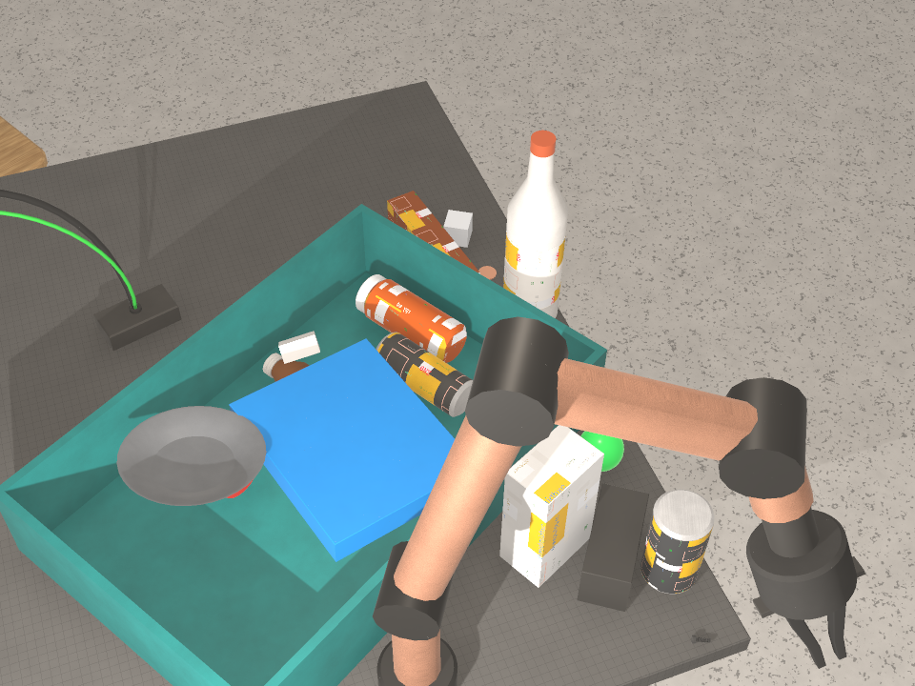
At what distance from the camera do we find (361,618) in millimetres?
1290

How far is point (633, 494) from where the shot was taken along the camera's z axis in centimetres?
141.8

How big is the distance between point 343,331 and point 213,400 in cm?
20.0

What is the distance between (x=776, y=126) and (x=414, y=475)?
2.309 m

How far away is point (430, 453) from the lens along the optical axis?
55.98 inches

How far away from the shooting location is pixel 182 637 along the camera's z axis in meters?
1.363

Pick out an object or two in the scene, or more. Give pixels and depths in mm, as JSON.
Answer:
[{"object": "jar", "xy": [411, 317], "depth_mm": 1600}, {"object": "can", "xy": [426, 373], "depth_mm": 1547}]

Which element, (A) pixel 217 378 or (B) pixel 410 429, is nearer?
(B) pixel 410 429

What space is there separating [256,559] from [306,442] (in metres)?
0.147

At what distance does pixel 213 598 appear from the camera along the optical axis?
139.4 cm

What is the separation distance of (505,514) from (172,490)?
371 millimetres

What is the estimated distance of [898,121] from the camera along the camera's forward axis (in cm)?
339.8

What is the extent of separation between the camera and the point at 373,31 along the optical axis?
3.648 m

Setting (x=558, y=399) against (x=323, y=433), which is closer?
(x=558, y=399)

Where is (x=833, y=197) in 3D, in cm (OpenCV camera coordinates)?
(97.3, -37.6, 319.4)

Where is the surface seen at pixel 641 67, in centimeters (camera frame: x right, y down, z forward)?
(53.0, -79.3, 354.7)

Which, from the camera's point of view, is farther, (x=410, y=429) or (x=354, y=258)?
(x=354, y=258)

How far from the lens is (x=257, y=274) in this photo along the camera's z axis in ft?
5.673
